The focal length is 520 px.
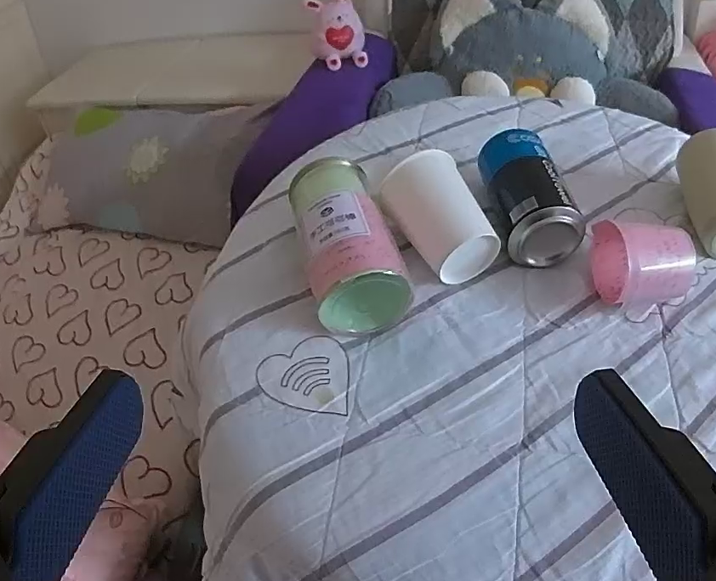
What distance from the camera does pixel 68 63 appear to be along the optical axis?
1630 millimetres

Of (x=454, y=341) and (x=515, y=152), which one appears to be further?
(x=515, y=152)

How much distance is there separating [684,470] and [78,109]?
1.59 meters

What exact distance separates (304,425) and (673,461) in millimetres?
267

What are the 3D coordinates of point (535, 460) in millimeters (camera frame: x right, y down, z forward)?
(105, 104, 290)

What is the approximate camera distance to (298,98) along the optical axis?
0.89 metres

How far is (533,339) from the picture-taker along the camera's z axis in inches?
13.78

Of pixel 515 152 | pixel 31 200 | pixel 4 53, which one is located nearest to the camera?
pixel 515 152

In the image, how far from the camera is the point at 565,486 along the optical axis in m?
0.28

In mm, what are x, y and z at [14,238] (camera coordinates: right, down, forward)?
(-893, -109, 1148)

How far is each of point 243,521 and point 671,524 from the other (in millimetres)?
287

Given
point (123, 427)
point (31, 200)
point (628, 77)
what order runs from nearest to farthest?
point (123, 427) < point (628, 77) < point (31, 200)

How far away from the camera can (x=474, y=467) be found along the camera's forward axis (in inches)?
11.49

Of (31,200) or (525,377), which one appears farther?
(31,200)

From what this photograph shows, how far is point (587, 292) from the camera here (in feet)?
1.22

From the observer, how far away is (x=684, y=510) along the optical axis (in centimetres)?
6.6

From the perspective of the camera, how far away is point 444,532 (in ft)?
0.88

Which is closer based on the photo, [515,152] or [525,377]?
[525,377]

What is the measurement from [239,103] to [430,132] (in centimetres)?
77.0

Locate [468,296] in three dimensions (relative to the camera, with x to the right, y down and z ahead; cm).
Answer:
(8.1, 0.5, 38.1)

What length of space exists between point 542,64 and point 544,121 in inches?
18.82

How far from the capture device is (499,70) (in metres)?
0.93

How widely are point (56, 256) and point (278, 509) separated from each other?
105.2 centimetres
